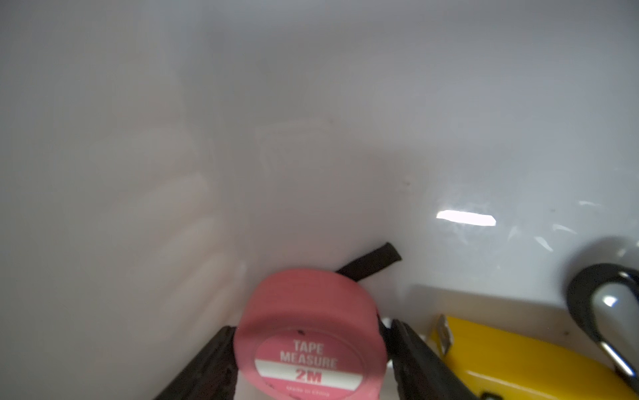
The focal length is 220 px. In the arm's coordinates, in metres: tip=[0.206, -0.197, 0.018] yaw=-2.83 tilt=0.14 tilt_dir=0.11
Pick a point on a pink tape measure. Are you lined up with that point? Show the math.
Pink tape measure: at (309, 346)
Where the gripper would land: (316, 335)
Gap right in the image ≈ 0.000 m
Gap up in the image ≈ 0.016 m, ignoring height (the point only appears below the landing spot because of the viewpoint)
Image right, in the arm's axes = (cos(yaw), sin(yaw)) = (cos(-2.83), sin(-2.83)) = (-0.952, -0.307)
Image up, in the arm's axes = (-sin(yaw), cos(yaw)) = (0.307, -0.952)
Move = gap right × image right + gap up × image up = 0.000 × (-0.952, -0.307) + 0.016 × (0.307, -0.952) = (0.005, -0.015) m
New position = tip + move = (0.206, -0.197) + (0.005, -0.015) = (0.211, -0.212) m
Length of the move = √(0.005² + (-0.015)²) = 0.016 m
Lined up (within 0.02 m)? 0.016 < 0.02, so yes
